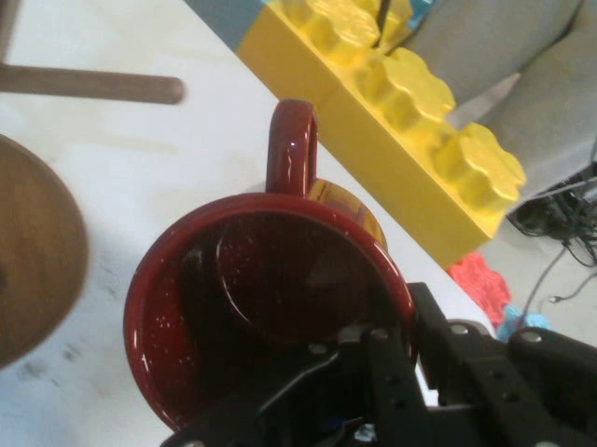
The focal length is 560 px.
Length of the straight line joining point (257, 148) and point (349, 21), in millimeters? 409 millimeters.
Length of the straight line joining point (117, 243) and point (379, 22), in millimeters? 630 millimeters.
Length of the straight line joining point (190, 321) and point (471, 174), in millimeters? 625 millimeters.
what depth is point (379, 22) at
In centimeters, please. 84.3 centimeters.
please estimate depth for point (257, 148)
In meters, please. 0.460 meters.
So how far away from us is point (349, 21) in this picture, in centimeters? 78.9 centimeters.
